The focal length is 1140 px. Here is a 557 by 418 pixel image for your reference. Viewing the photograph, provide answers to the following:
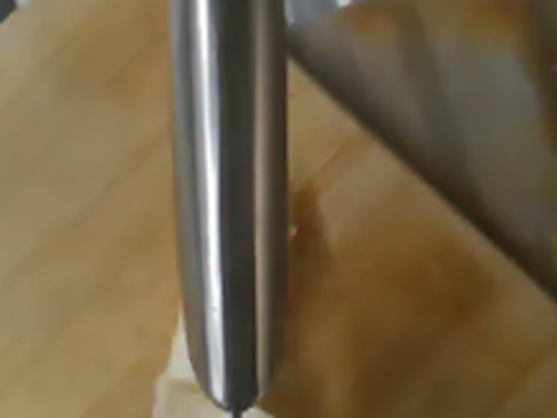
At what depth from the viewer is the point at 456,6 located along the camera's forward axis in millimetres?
360

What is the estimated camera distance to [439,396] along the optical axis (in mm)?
321

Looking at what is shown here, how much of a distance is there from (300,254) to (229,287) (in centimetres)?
16.8

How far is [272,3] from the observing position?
15.5 cm

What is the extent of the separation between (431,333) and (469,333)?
0.011m

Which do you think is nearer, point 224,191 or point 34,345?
point 224,191

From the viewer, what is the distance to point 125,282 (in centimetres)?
32.2

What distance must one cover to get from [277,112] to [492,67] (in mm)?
212

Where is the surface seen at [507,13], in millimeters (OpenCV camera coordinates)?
(72, -61, 360)

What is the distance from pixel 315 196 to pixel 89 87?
0.239ft

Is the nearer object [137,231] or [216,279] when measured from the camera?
[216,279]

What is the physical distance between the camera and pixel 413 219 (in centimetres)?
32.9

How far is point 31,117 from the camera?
32.9 cm

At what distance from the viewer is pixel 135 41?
33.4cm

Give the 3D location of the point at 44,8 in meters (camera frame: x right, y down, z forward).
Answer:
(-0.069, -0.059, 0.335)

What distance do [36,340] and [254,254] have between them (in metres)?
0.175

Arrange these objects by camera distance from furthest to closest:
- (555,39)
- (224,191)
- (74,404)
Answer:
(555,39), (74,404), (224,191)

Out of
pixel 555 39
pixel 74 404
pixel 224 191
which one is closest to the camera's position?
pixel 224 191

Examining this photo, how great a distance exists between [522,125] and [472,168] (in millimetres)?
21

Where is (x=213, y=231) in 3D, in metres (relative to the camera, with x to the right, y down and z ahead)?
(-0.009, 0.003, 0.157)

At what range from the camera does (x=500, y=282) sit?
0.327 m

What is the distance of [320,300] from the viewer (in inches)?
12.73
